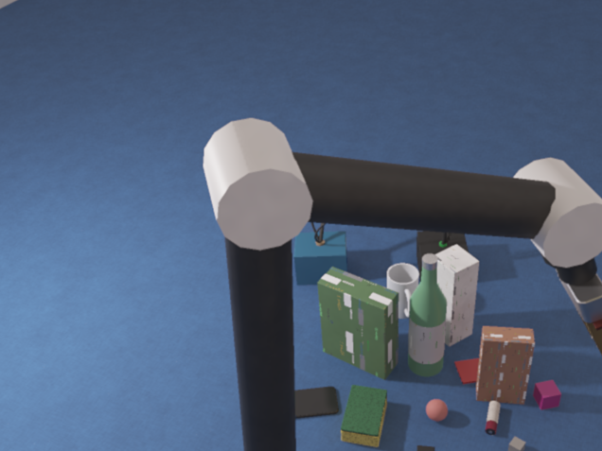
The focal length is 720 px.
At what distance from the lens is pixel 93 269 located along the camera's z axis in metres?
1.922

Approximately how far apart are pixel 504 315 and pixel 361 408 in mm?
450

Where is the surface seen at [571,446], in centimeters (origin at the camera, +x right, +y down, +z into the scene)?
(52.1, 42.7, 138.7)

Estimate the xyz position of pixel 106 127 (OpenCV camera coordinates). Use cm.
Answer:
(-68.9, -34.8, 254.9)

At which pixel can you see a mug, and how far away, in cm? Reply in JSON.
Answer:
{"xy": [404, 289], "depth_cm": 163.6}

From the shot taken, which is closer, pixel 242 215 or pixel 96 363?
pixel 242 215

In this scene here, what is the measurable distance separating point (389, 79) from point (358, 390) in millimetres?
1499

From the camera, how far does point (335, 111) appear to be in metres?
2.516

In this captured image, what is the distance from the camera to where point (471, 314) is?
5.229ft

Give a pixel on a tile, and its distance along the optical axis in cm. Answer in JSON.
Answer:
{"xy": [468, 370], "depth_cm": 154.9}

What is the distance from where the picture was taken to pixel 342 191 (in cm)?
77.2

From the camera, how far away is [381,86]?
8.653 feet

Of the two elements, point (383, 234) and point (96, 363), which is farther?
point (383, 234)

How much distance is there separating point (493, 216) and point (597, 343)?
33.2 cm

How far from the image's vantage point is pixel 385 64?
277.9 cm

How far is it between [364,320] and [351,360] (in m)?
0.147

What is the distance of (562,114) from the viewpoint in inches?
93.68

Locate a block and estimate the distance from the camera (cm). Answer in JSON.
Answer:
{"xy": [546, 394], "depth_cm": 144.2}

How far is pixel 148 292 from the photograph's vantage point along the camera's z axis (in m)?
1.833

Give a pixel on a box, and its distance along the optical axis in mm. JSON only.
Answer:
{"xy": [504, 364], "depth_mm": 1411}

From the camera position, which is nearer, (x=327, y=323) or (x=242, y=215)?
(x=242, y=215)
